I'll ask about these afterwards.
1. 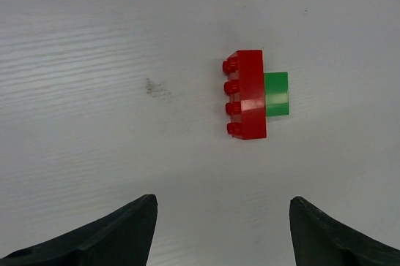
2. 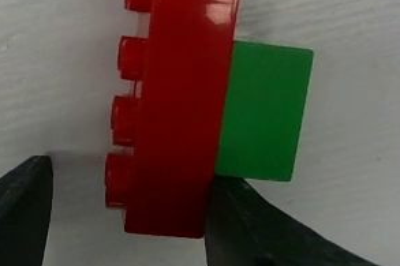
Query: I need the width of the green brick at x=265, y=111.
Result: 1.8 centimeters
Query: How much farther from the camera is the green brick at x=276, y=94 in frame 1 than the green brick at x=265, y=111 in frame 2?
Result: 8.8 centimeters
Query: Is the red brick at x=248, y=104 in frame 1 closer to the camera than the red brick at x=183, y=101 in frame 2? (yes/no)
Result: no
